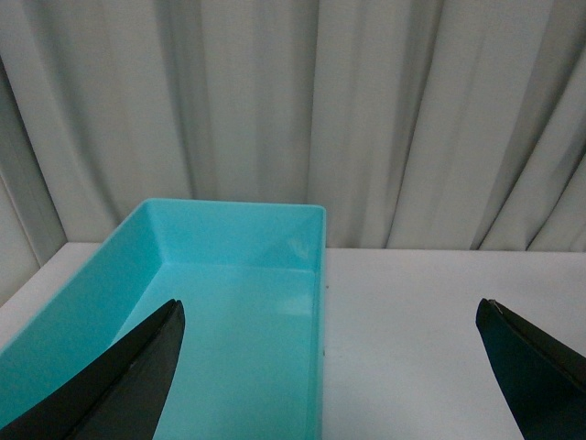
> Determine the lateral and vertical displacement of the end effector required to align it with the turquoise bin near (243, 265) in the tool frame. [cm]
Go 7.9 cm left and 24.0 cm down.
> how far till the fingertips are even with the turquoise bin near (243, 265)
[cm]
About 34.5 cm along the axis.
